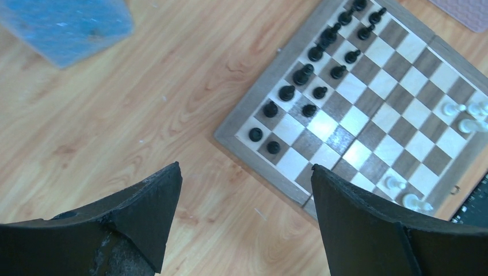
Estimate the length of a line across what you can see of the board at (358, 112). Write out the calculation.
Real size ≈ 28.5 cm
Edge pixels: (281, 50), (452, 188)
Size in pixels = sqrt((452 - 281)^2 + (188 - 50)^2) = 220 px
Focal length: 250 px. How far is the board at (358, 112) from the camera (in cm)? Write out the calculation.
Distance from the camera = focal length * real size / size in pixels = 250 * 28.5 / 220 = 32.4 cm
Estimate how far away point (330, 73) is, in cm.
31.5
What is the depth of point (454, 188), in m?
0.325
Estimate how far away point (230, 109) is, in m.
0.333
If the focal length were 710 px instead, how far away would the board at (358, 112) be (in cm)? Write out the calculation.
Distance from the camera = focal length * real size / size in pixels = 710 * 28.5 / 220 = 92.0 cm
